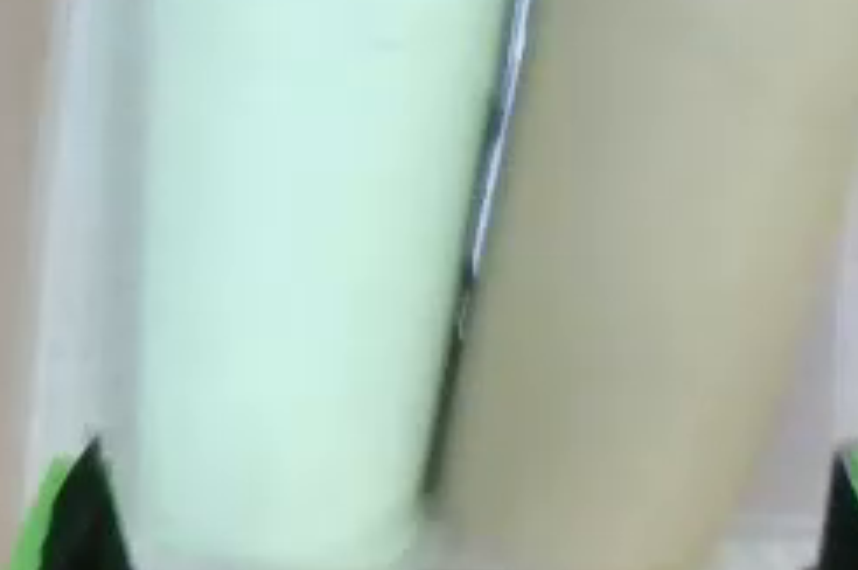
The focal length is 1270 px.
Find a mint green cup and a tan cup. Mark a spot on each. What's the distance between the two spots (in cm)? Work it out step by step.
Mint green cup: pixel (323, 271), depth ~ 24.4 cm
Tan cup: pixel (688, 236), depth ~ 23.8 cm
Gap in the image plane ~ 7.0 cm
Depth gap = 24.4 - 23.8 = 0.6 cm
Straight-line distance = sqrt(gap in the image plane**2 + depth gap**2) = sqrt(7.0**2 + 0.6**2) = 7.0 cm
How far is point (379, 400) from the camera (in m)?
0.251
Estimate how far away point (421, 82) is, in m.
0.243
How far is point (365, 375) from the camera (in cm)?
24.9
